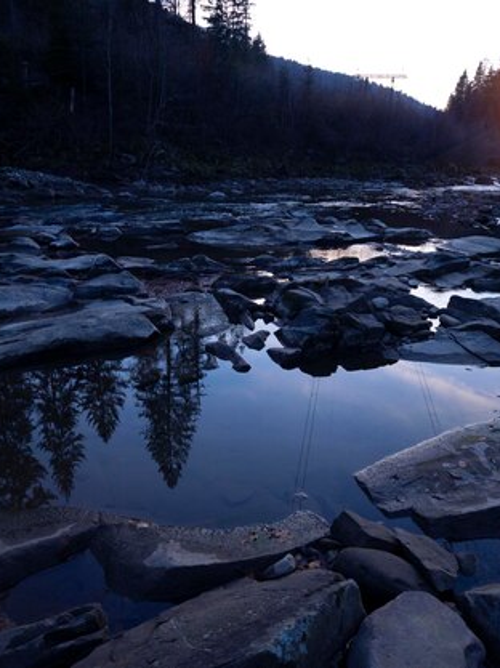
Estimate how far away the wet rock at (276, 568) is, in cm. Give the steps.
Edges: (261, 578), (295, 556)
Real span ≈ 24.6 cm
Span in pixels = √((295 - 261)² + (578 - 556)²) = 40 px
Focal length ≈ 510 px
Depth = focal length × real span / span in pixels = 510 × 24.6 / 40 = 313.6 cm
